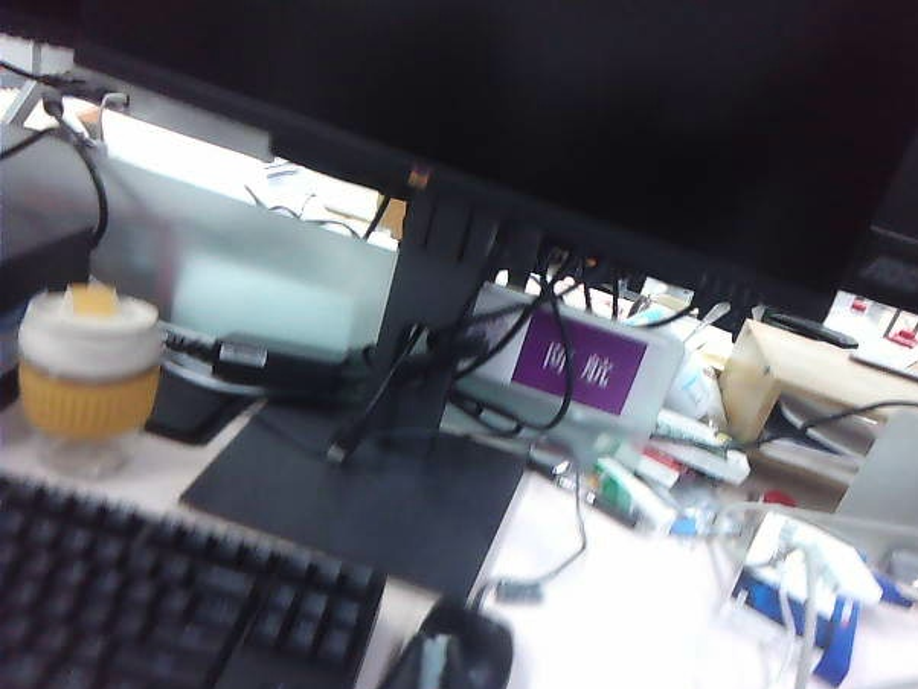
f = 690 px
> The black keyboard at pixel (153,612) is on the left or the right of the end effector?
It's left for the black keyboard at pixel (153,612).
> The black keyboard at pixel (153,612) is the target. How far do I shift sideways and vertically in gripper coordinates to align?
The gripper should go 18.2 cm to the left and 22.1 cm down.
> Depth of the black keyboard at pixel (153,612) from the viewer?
Maybe 37.9 cm.
